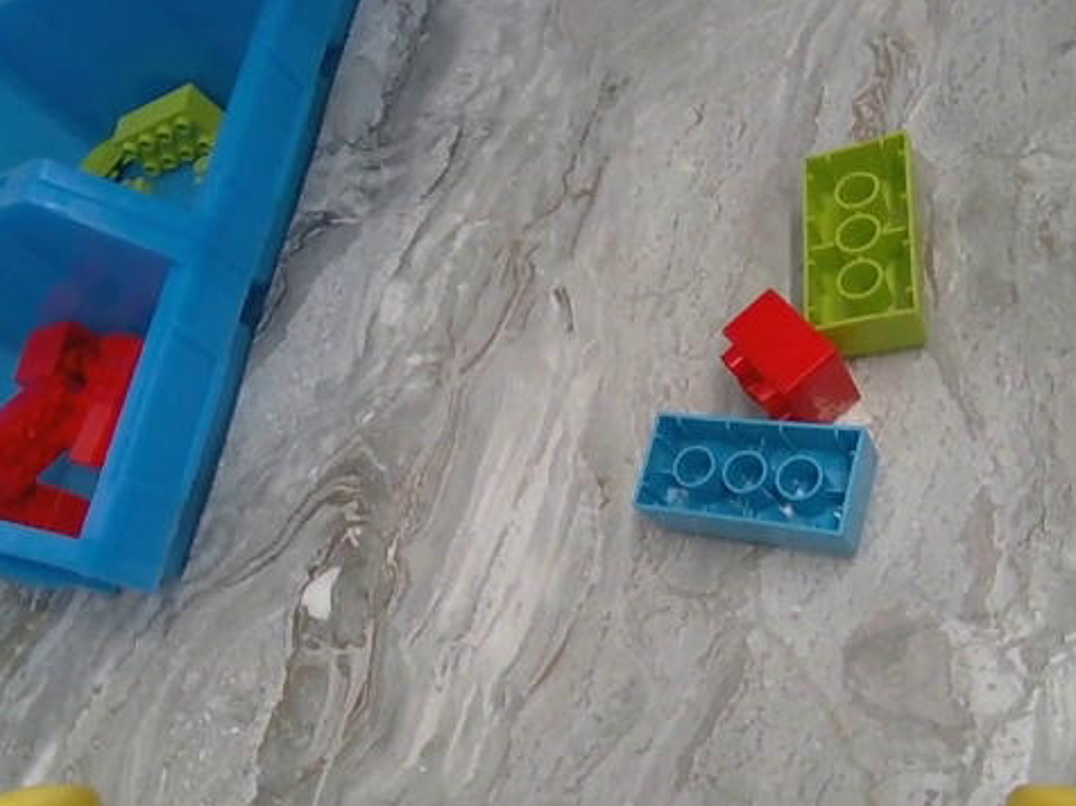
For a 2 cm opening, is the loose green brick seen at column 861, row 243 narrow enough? no
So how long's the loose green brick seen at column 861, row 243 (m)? I'd guess 0.067 m.
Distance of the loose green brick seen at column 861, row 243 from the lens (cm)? I'd say 27.2 cm.
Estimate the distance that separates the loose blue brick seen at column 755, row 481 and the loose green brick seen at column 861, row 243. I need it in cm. Looks like 8.2 cm.
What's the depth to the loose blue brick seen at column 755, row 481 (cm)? That's 26.5 cm.
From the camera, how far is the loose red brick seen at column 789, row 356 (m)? Roughly 0.251 m.
